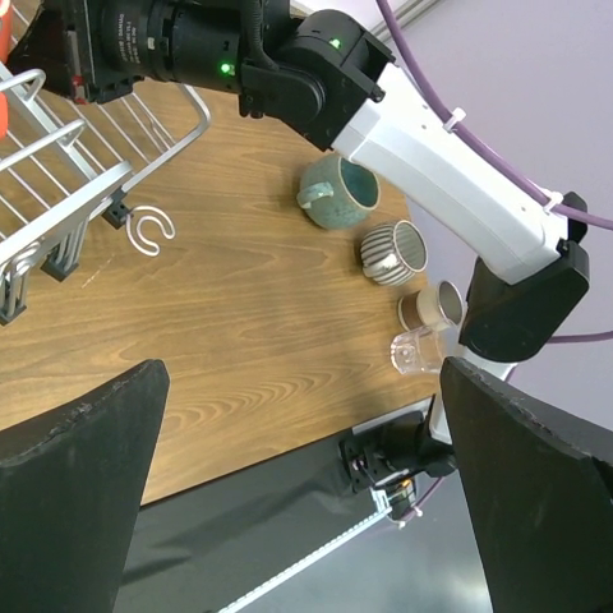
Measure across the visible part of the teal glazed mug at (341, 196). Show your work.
Real span ≈ 11.0 cm
Opposite edges: (302, 176), (371, 212)
Span in the image = √((371 - 302)² + (212 - 176)²) = 78 px
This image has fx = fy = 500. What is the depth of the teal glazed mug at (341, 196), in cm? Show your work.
Distance = focal length · real span / span in the image = 500 · 11.0 / 78 = 70.5 cm
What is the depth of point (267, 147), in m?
0.713
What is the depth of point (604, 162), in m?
0.788
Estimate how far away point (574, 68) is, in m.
0.806
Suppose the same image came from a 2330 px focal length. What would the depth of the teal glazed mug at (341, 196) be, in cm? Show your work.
Distance = focal length · real span / span in the image = 2330 · 11.0 / 78 = 328.6 cm
